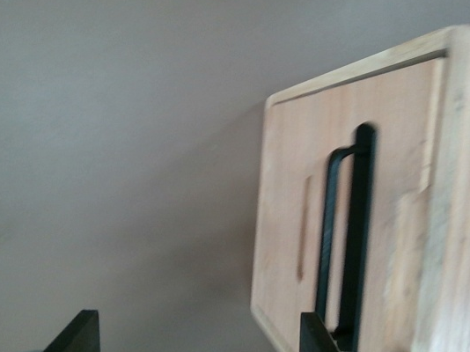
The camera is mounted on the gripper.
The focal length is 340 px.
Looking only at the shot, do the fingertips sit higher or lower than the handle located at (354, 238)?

lower

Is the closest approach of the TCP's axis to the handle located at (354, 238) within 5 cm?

no

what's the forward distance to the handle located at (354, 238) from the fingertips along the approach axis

8.3 cm

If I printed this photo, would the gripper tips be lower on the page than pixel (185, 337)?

no

